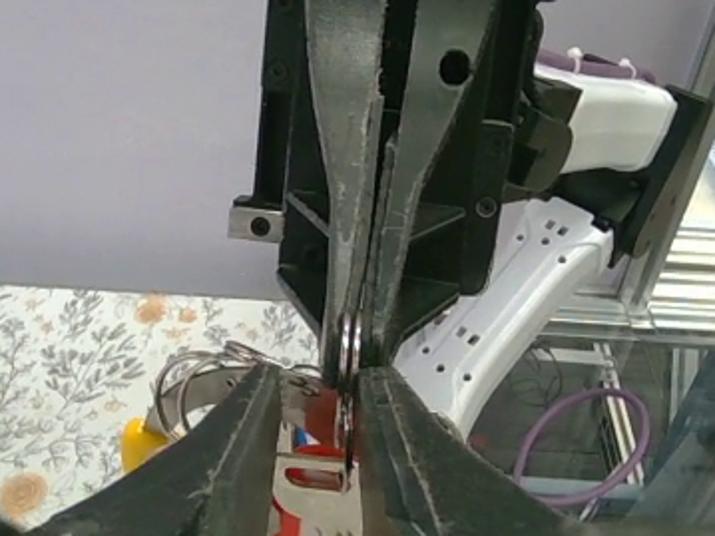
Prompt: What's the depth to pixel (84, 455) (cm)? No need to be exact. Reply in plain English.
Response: Around 64 cm.

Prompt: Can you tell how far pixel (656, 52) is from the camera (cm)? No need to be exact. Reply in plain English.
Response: 66 cm.

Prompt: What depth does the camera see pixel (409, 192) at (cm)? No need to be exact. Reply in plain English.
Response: About 17 cm from the camera.

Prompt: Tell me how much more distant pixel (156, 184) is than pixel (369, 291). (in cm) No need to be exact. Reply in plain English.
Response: Around 61 cm deeper.

